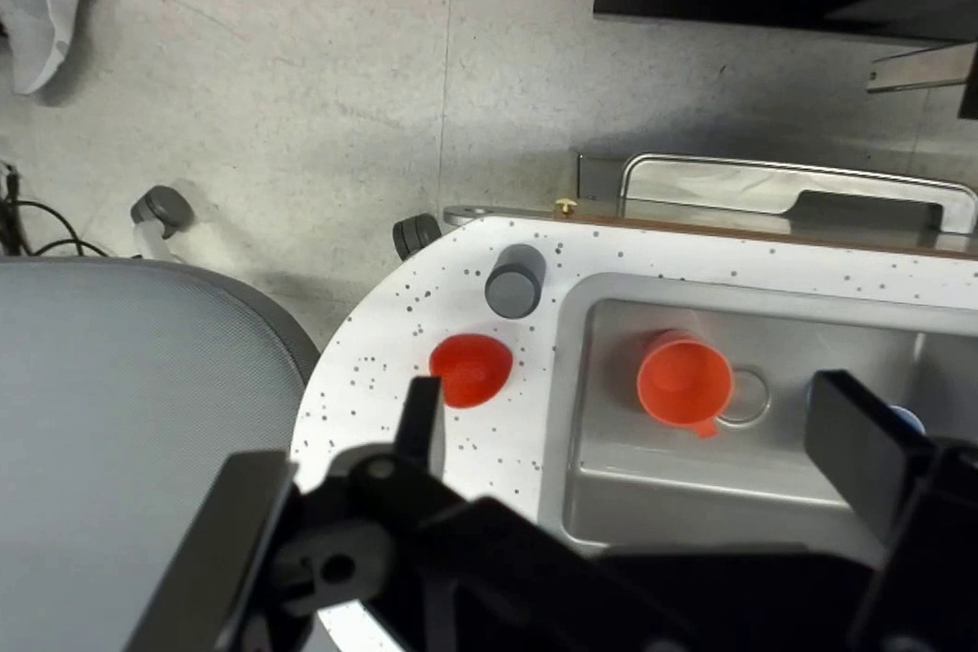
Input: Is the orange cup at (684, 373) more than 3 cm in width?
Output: Yes.
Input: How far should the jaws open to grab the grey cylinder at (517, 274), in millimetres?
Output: 26
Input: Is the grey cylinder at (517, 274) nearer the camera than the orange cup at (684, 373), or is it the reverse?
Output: grey cylinder
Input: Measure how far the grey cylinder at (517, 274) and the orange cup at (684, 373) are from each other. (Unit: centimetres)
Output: 16.4
